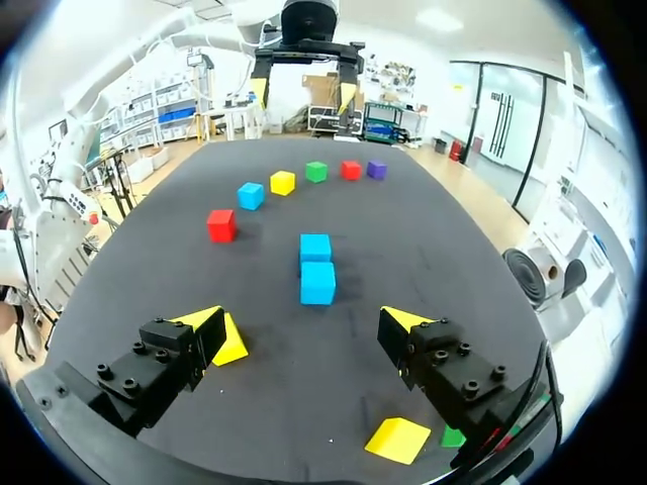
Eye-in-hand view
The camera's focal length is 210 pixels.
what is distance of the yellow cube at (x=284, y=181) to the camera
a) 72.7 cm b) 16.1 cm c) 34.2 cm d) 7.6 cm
c)
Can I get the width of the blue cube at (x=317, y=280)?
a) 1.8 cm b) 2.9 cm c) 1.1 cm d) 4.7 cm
b)
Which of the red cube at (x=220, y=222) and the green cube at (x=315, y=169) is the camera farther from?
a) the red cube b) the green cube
b)
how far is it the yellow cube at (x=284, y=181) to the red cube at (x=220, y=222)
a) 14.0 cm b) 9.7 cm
a)
